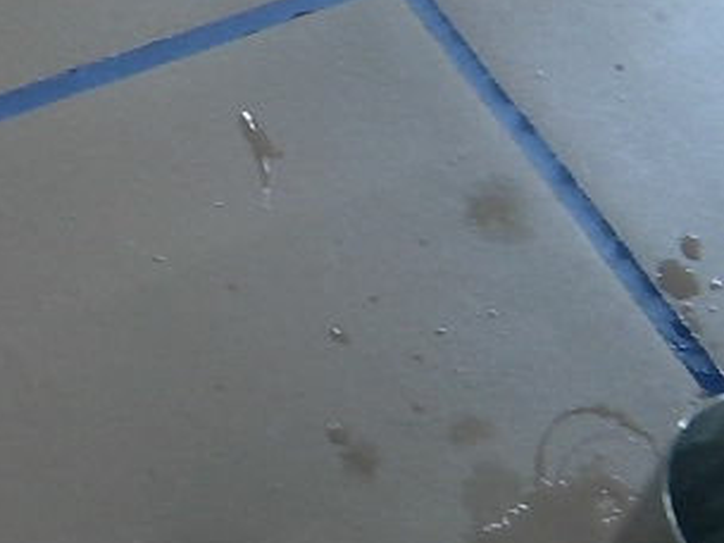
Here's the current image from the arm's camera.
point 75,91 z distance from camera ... 14.7 in
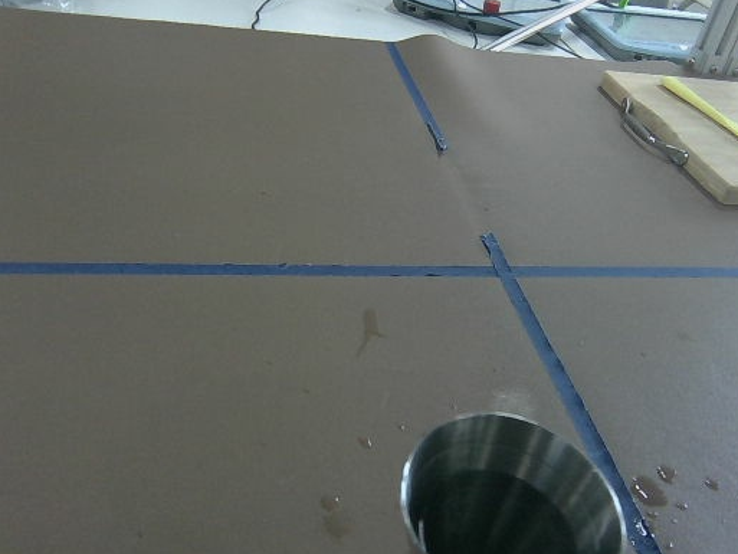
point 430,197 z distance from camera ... 18.4 in
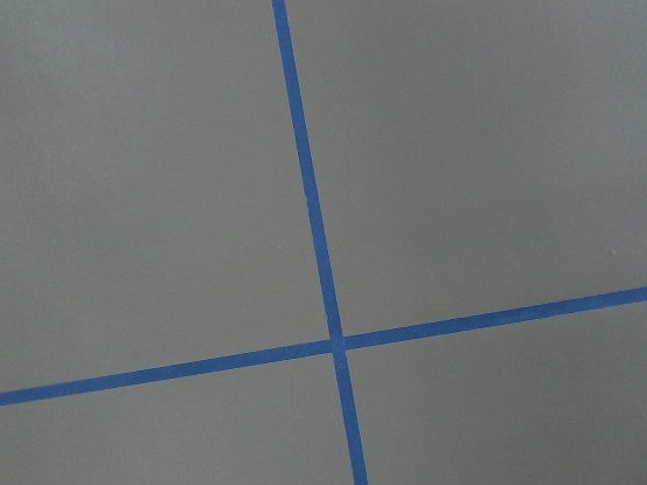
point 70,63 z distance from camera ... 17.2 in
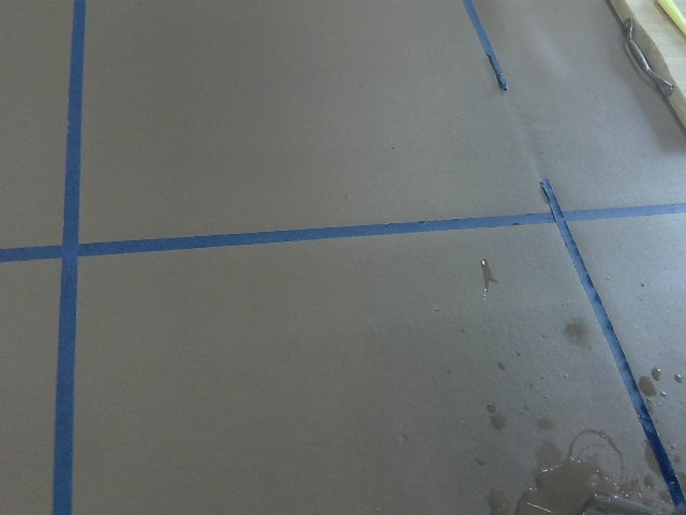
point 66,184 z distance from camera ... 14.4 in
